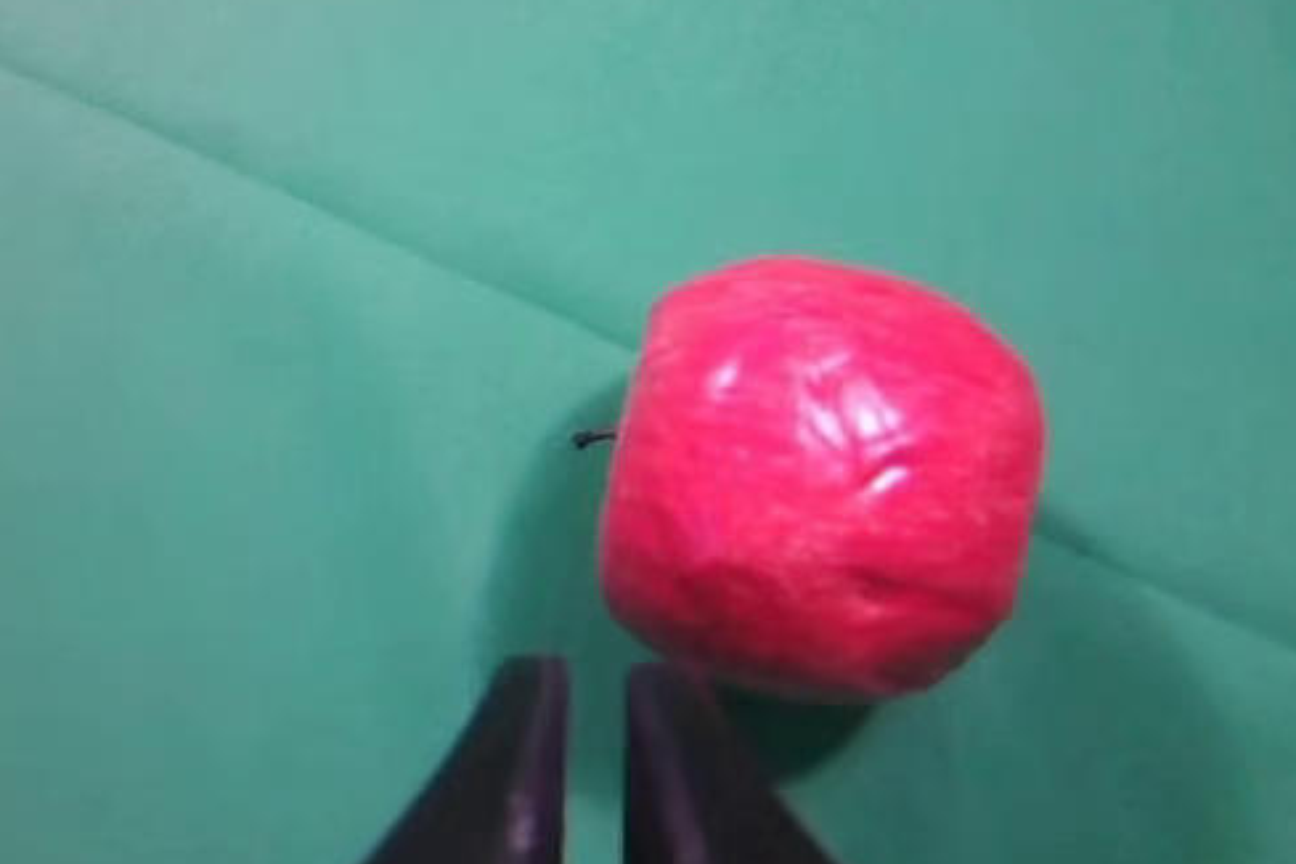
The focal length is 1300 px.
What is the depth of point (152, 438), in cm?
27.3
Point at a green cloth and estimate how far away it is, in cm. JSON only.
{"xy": [237, 144], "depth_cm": 28.7}
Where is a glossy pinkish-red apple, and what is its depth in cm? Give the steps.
Position in the image: (820, 512)
Opposite edges: (781, 693), (865, 272)
Span in the image = √((865 − 781)² + (693 − 272)²) = 429 px
Actual span ≈ 6.9 cm
Distance = focal length × actual span ÷ span in the image = 1300 × 6.9 ÷ 429 = 20.9 cm
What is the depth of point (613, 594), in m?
0.22
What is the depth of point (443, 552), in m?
0.27
